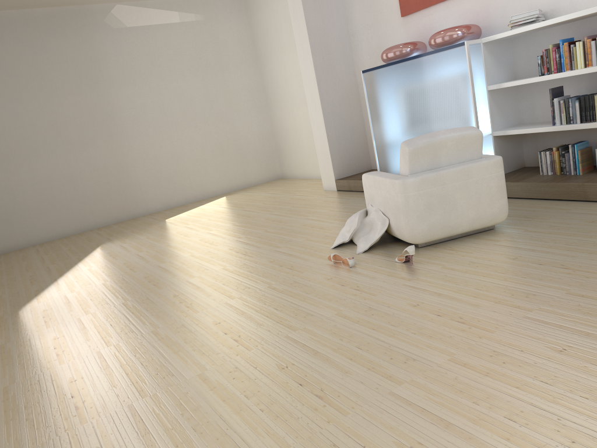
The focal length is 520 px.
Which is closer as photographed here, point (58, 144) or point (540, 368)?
point (540, 368)

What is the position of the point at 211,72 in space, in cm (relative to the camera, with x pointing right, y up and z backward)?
(-161, 282, -961)

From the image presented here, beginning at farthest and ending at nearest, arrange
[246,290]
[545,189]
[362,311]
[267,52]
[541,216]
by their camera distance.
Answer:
[267,52] > [545,189] > [541,216] > [246,290] > [362,311]

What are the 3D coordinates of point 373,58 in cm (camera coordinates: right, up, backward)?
(105, 230, -718)

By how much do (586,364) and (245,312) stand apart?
2033 millimetres

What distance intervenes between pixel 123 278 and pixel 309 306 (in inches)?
96.6

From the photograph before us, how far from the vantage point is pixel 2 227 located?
26.5ft

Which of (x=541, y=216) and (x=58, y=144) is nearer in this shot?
(x=541, y=216)

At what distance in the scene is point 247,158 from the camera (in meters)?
10.1

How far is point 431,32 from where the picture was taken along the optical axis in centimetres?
621

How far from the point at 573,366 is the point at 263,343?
1547 millimetres

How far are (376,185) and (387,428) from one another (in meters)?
2.64

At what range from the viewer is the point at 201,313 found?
3.61 metres

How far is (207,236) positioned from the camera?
6.22 metres

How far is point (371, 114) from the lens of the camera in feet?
21.3

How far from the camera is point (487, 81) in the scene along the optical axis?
17.1 ft

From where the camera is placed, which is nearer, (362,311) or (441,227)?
(362,311)

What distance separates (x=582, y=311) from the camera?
2536 millimetres

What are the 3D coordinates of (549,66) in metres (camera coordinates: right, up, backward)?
(2.28, 1.42, -4.69)

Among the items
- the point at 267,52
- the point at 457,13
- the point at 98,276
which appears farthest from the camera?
the point at 267,52

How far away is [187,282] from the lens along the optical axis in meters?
4.44

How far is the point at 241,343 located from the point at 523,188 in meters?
3.28

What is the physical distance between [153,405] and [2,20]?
7.70m
